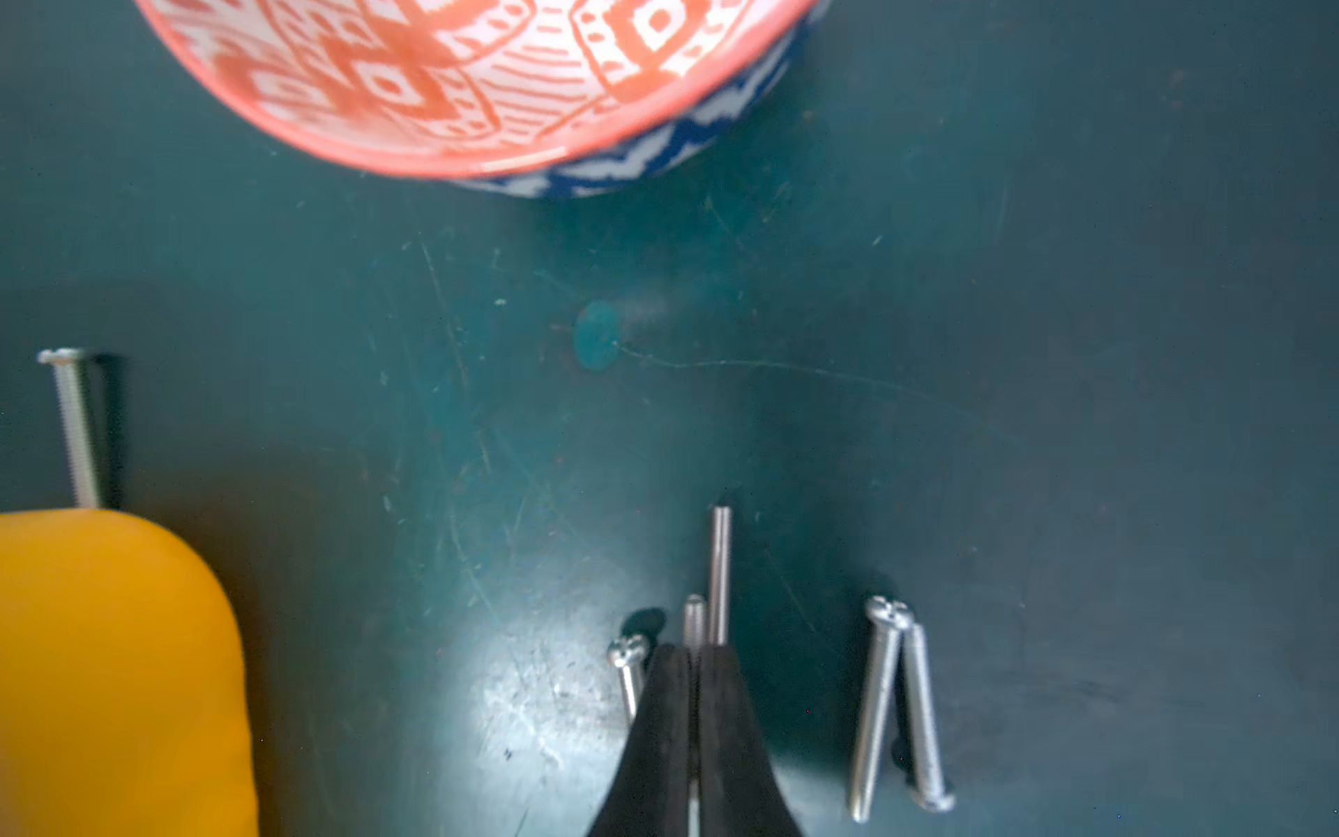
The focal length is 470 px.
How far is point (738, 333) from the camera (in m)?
0.108
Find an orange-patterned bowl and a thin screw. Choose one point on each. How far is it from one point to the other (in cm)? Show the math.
Orange-patterned bowl: at (523, 97), depth ≈ 9.8 cm
Thin screw: at (890, 614), depth ≈ 9.8 cm
Difference across the image ≈ 12.7 cm
Depth difference = 9.8 - 9.8 = 0.0 cm
Total distance = sqrt(difference across the image^2 + depth difference^2) = sqrt(12.7^2 + 0.0^2) = 12.7 cm
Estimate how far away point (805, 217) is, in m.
0.107
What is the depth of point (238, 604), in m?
0.124
